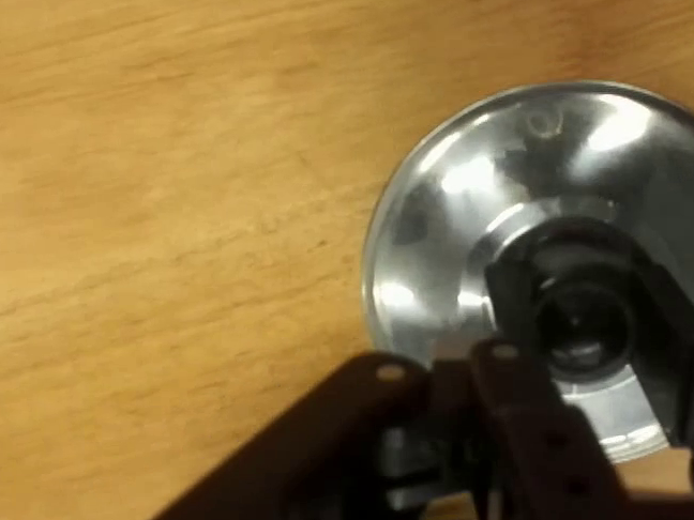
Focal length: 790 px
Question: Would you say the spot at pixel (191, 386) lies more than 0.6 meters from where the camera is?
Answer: no

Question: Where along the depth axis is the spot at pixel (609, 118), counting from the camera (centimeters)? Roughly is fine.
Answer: 16 centimeters

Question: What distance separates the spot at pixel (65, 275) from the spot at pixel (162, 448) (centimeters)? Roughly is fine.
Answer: 7 centimeters

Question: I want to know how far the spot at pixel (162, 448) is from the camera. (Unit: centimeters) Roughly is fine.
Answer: 28 centimeters

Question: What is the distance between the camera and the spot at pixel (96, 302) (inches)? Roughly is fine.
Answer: 10 inches

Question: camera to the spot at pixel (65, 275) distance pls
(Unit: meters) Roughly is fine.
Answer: 0.26 meters

